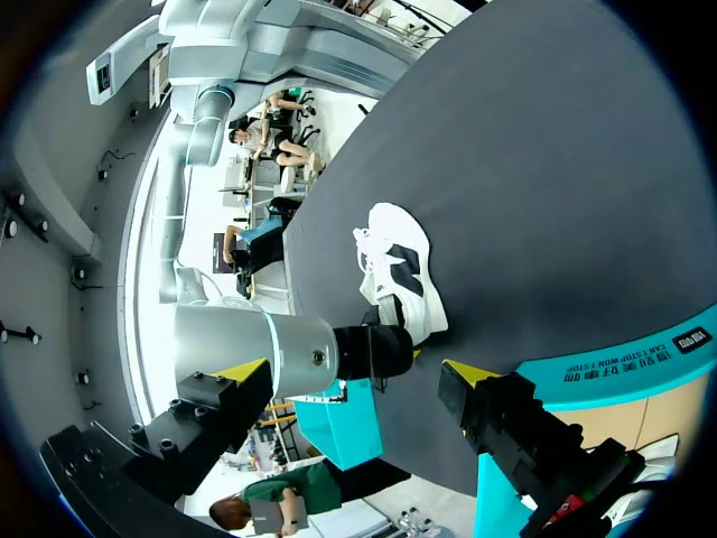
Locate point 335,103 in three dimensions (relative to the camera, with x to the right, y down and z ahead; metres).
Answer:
(-0.259, -2.105, 2.359)

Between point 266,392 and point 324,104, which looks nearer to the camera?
point 266,392

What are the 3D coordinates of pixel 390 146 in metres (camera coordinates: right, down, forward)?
(0.080, -0.301, 0.495)

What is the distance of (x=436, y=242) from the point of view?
16.14 inches

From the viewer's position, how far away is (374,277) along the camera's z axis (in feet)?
1.386

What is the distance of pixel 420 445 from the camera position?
1.418 feet

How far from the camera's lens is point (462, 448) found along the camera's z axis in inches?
13.30

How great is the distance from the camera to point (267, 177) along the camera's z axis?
3220mm

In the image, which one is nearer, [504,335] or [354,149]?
[504,335]

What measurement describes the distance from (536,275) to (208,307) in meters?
0.398

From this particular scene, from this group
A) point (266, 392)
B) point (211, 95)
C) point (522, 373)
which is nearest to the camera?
point (266, 392)

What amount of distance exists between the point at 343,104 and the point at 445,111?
2497 mm

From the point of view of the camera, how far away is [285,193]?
2.618 metres

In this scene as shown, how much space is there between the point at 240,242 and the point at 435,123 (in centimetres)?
208.9

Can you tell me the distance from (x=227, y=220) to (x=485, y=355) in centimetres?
366.7

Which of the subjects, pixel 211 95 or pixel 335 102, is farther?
pixel 335 102

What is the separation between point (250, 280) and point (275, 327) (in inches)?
106.55

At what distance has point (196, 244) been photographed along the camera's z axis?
2813mm

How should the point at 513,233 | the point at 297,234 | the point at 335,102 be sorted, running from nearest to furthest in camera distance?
1. the point at 513,233
2. the point at 297,234
3. the point at 335,102

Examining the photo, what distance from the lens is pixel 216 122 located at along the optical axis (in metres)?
0.494

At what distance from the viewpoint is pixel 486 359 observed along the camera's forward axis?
1.056 ft

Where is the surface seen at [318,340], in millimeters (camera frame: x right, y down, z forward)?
(-40, 69, 239)

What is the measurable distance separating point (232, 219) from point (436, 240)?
3.520 metres
